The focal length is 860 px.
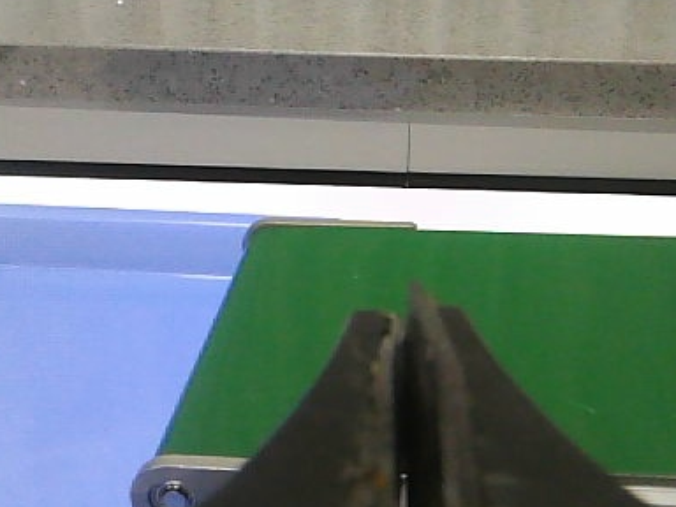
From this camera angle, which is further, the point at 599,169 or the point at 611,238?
the point at 599,169

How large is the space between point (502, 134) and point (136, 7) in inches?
11.57

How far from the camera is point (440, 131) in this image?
0.584 meters

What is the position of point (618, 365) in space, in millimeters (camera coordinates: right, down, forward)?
(102, 41, 314)

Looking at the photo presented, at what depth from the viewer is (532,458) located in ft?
0.251

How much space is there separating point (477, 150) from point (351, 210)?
3.90 inches

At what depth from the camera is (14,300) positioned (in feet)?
1.583

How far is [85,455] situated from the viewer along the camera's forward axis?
1.249ft

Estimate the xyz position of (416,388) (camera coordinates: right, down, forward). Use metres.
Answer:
(0.010, 0.017, 0.110)

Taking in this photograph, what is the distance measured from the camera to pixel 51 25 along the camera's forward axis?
2.014 ft

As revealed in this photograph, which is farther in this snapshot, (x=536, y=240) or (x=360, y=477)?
(x=536, y=240)

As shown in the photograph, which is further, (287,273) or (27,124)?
(27,124)

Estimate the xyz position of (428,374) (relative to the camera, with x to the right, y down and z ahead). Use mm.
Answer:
(11, 14, 101)

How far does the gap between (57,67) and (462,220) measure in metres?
0.288

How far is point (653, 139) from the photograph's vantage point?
567mm

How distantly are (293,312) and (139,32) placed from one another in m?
0.328

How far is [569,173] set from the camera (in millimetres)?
591

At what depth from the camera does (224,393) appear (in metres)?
0.308

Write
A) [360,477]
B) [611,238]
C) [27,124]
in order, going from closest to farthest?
1. [360,477]
2. [611,238]
3. [27,124]

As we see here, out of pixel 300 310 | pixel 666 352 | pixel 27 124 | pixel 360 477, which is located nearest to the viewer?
pixel 360 477

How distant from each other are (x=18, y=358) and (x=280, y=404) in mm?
190

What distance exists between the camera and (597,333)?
33.0 centimetres

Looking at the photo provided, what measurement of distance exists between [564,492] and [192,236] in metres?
0.434
